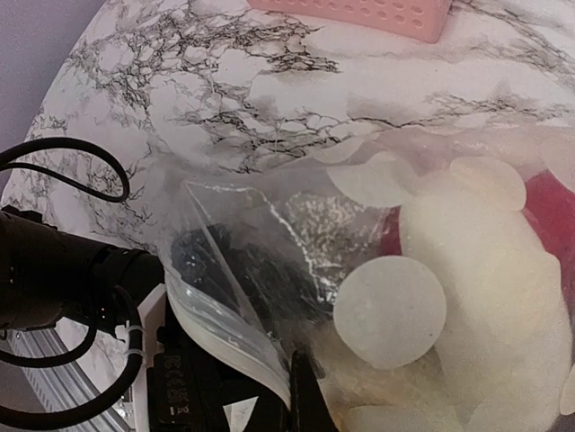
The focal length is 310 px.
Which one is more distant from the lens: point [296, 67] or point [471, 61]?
Point [296, 67] is the farther one.
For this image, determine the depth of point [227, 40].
28.5cm from the camera.
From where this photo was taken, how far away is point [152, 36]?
Estimated at 34.2cm.
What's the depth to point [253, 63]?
Around 26.4cm.
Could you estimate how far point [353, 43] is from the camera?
That's 23.1cm.
